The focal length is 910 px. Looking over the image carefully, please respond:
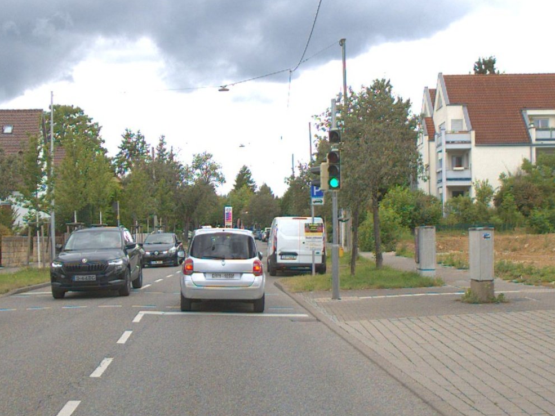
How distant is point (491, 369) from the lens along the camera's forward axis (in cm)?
1025

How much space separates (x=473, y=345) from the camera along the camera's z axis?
12.3 meters

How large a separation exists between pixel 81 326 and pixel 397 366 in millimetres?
6385

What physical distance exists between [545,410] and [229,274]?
9466 mm

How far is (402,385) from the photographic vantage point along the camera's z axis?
952 centimetres

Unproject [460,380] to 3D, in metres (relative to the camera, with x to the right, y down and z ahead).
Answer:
(1.92, 1.73, 9.62)

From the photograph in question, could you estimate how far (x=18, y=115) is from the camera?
68933 mm

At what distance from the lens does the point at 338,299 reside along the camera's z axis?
2022 centimetres

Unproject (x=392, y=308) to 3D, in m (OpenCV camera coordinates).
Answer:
(2.22, 1.86, 17.58)

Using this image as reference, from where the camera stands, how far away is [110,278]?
833 inches

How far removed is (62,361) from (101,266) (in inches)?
400

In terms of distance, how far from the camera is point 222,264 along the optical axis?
16.8 meters

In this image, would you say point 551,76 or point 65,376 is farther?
point 551,76

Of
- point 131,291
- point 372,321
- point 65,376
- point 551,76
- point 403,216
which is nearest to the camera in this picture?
point 65,376

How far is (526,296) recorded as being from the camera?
19202mm

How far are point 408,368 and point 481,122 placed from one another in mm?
64402

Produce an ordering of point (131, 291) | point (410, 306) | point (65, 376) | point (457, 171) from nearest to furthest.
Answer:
point (65, 376)
point (410, 306)
point (131, 291)
point (457, 171)

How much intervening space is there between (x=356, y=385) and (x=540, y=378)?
192 centimetres

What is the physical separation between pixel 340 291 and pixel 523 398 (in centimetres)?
1420

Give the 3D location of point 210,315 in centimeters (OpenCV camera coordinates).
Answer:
(-128, 195, 1727)

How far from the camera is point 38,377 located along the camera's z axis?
9.76 meters

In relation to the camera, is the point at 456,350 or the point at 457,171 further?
the point at 457,171

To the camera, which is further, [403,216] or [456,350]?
[403,216]
